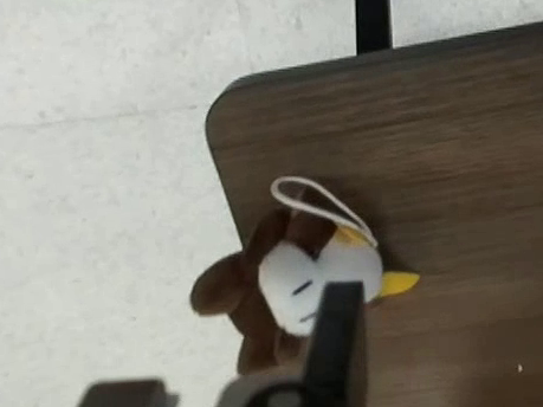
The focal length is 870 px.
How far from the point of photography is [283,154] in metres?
0.317

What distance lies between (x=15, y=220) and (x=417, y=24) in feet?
1.994

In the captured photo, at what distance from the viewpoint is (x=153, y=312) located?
1285 mm

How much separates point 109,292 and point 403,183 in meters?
1.023

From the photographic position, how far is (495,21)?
3.340ft

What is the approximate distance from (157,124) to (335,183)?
0.867 meters

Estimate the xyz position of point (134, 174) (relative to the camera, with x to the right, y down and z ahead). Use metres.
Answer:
(-0.172, -0.038, 1.200)

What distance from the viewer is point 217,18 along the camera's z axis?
109.0 cm

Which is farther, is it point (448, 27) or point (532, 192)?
point (448, 27)

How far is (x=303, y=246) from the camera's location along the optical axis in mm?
301

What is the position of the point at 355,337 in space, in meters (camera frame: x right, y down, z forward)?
(0.013, 0.021, 0.134)

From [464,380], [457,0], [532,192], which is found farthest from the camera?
[457,0]

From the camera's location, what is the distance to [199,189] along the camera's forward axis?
1.188m

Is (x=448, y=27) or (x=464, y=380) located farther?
(x=448, y=27)

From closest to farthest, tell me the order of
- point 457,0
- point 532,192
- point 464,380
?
1. point 532,192
2. point 464,380
3. point 457,0

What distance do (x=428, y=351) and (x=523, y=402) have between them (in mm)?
44

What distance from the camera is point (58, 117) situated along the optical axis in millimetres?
1192

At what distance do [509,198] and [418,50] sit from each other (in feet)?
0.202

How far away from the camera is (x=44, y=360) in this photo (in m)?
1.363

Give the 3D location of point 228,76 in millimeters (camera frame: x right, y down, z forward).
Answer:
(-48, -158, 1115)

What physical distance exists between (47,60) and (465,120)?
0.943 m

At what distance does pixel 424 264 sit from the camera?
0.321m
